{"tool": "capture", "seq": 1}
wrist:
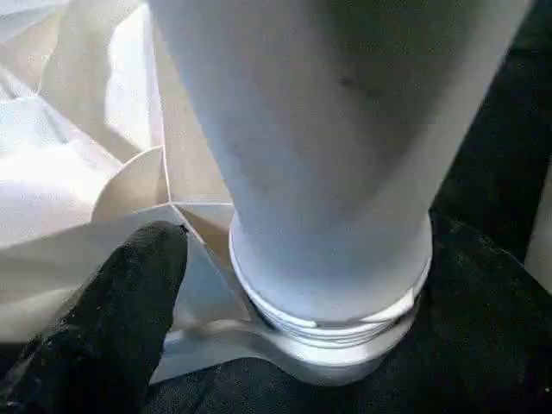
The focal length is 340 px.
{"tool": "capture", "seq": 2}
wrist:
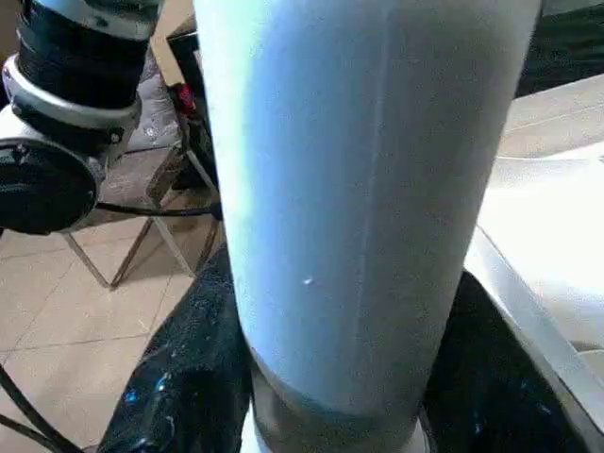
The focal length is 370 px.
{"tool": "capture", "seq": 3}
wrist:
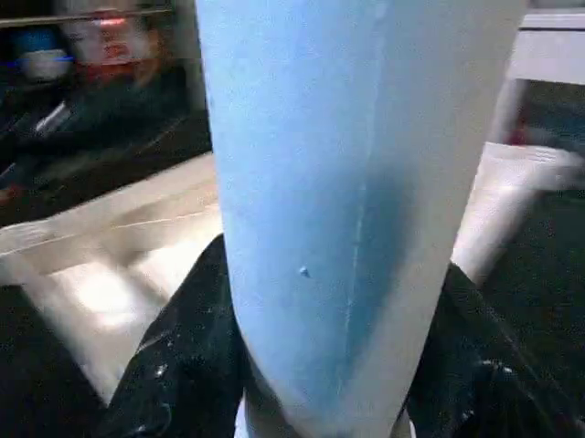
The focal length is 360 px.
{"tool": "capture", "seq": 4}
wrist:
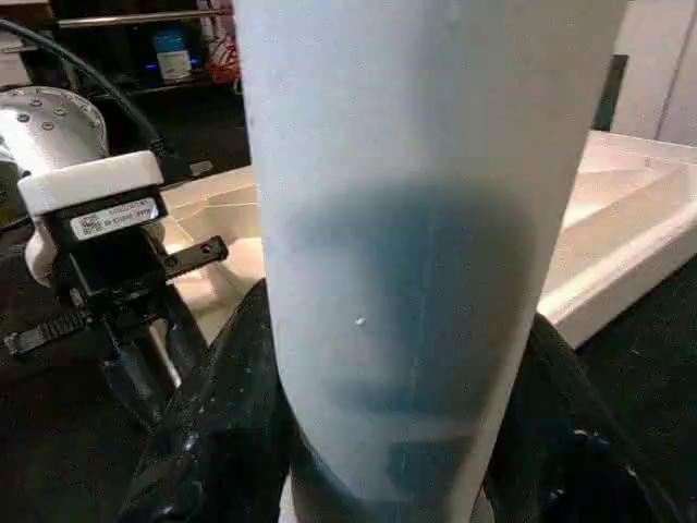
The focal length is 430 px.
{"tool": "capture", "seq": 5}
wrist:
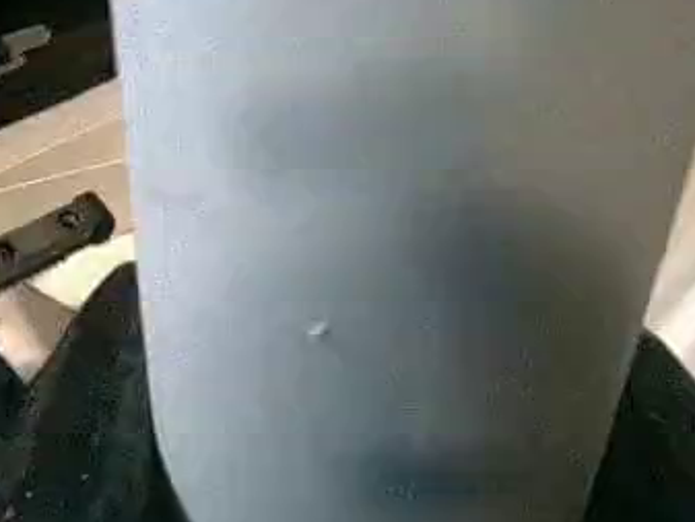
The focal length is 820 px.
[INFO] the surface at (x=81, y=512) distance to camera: 0.059 m.
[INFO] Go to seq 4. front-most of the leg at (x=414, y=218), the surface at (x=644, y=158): The leg at (x=414, y=218).
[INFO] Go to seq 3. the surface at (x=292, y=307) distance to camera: 0.063 m.
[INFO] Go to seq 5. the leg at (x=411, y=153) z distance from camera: 0.049 m.
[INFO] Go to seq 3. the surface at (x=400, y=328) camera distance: 0.067 m.
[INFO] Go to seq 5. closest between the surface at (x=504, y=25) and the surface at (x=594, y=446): The surface at (x=504, y=25).
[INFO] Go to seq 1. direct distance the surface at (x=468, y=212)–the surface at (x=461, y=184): 0.022 m.
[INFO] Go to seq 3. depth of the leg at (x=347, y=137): 0.048 m.
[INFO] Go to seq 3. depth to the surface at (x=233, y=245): 0.066 m.
